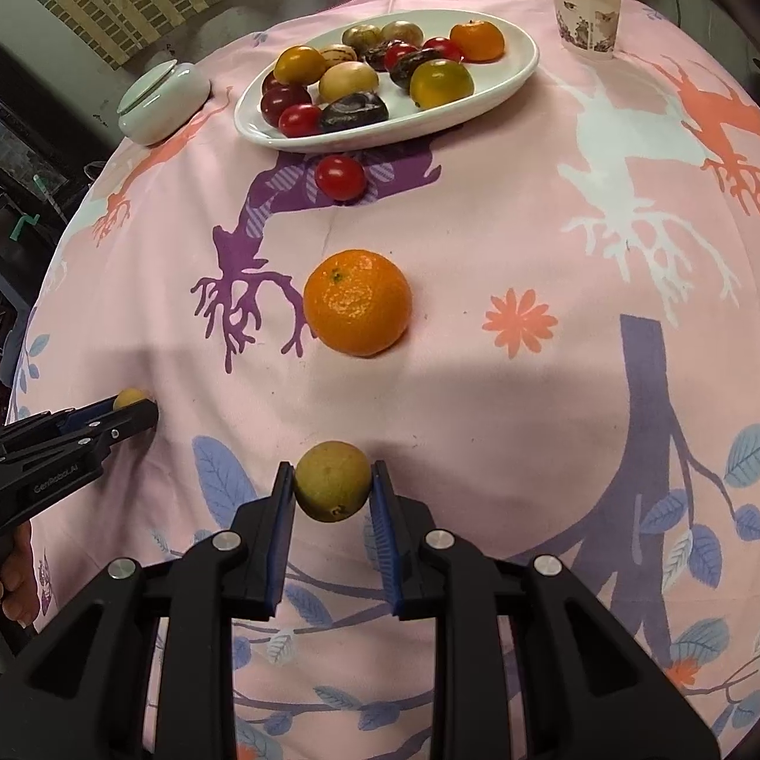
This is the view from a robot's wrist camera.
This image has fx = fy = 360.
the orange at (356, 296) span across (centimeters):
4.6
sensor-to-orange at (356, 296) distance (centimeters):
13.8
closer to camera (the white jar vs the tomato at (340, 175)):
tomato
